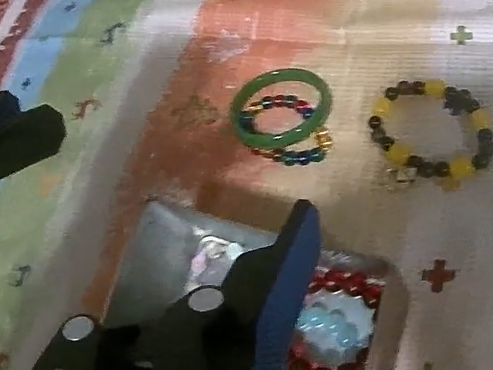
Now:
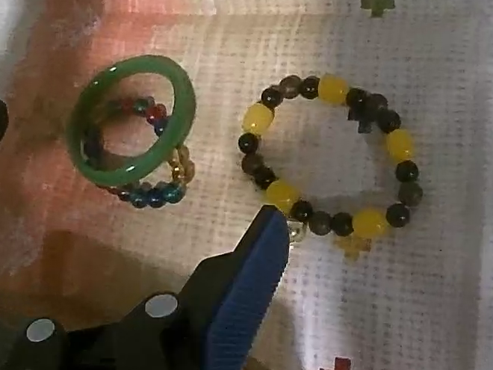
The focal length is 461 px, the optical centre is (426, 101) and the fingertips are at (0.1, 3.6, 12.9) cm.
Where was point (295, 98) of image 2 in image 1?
[408, 94]
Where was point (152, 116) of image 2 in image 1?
[300, 107]
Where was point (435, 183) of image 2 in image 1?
out of view
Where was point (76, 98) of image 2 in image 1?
[232, 95]
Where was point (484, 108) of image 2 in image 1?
out of view
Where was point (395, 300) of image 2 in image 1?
[479, 217]
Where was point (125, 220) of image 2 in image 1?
[275, 174]
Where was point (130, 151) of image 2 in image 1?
[280, 130]
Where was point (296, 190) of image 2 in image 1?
[409, 149]
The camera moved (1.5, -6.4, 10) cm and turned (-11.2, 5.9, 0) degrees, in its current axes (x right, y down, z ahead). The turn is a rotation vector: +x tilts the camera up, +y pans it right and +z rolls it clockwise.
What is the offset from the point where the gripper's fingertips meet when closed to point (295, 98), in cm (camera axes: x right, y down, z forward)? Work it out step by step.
In image 1: (408, 94)
Lens distortion: small
Corrected for the turn = (408, 94) rotated by (11.2, -5.9, 0) degrees = (359, 2)
Shift in y = 2 - 98 = -96 px
Pixels from centre = 2 - 101 = -99 px
Depth = (focal length * move down - pixels from centre * move ahead) / shift = (461 * (-6.4) - (-99) * 10) / (-96) = (-2950.4 - (-990)) / (-96) = -1960.4 / (-96) = 20.4 cm
Right of the camera ~ -6.0 cm
Down from the camera ~ -0.2 cm
Offset = (right, down, depth) - fingertips = (-6.0, -0.2, 20.4) - (0.1, 3.6, 12.9) = (-6.1, -3.8, 7.5) cm
Between the fingers? no
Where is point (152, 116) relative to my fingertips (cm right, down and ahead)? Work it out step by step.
In image 1: (300, 107)
Lens distortion: noticeable, but triangulation still works here
Corrected for the turn = (300, 107) rotated by (11.2, -5.9, 0) degrees = (244, 14)
Shift in y = 14 - 116 = -102 px
Pixels from centre = 14 - 101 = -87 px
Depth = (focal length * move down - pixels from centre * move ahead) / shift = (461 * (-6.4) - (-87) * 10) / (-102) = (-2950.4 - (-870)) / (-102) = -2080.4 / (-102) = 20.4 cm
Right of the camera ~ -13.9 cm
Down from the camera ~ 0.7 cm
Offset = (right, down, depth) - fingertips = (-13.9, 0.7, 20.4) - (0.1, 3.6, 12.9) = (-14.0, -2.9, 7.5) cm
Between the fingers? no
